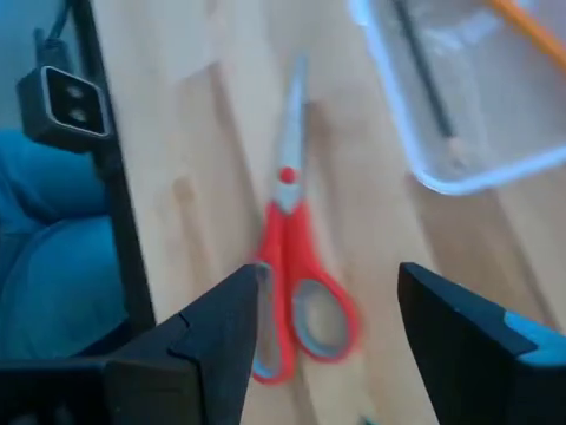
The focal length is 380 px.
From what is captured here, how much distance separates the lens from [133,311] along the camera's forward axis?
0.268m

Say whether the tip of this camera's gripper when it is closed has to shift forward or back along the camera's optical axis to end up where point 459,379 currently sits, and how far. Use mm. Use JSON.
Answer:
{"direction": "back", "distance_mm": 35}

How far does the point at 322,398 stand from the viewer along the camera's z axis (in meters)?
0.215

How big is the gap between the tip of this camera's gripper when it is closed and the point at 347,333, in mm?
117

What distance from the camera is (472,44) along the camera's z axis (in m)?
0.201

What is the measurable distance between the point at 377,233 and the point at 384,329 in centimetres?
5.3

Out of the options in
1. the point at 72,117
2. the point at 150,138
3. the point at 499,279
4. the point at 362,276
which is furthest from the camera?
the point at 150,138

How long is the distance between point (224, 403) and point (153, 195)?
0.219 metres

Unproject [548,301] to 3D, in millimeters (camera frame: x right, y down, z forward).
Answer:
(128, 43, 178)

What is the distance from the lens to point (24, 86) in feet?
0.829

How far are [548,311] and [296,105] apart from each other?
175mm

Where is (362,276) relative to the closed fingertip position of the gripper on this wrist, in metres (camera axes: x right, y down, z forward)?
(0.030, 0.017, 0.104)

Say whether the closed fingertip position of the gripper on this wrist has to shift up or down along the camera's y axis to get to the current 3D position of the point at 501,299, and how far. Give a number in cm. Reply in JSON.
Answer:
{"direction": "down", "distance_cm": 2.4}

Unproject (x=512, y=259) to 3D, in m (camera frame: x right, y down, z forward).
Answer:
(0.114, 0.023, 0.186)

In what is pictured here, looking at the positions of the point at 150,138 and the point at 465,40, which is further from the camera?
the point at 150,138

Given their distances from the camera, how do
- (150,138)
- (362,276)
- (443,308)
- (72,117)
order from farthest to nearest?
(150,138)
(72,117)
(362,276)
(443,308)

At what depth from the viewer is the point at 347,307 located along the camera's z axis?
21.2cm

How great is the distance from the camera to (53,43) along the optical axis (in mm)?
284

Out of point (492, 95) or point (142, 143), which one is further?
point (142, 143)

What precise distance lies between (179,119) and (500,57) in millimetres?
200

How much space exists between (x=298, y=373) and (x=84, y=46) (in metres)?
0.293

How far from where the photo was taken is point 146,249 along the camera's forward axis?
27.0 centimetres

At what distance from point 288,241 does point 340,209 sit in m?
0.035

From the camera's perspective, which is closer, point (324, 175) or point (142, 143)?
point (324, 175)

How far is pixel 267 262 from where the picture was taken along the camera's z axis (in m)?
0.228

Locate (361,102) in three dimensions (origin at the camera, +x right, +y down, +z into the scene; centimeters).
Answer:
(4.6, -6.4, 22.2)

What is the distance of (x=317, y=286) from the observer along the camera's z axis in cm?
22.2
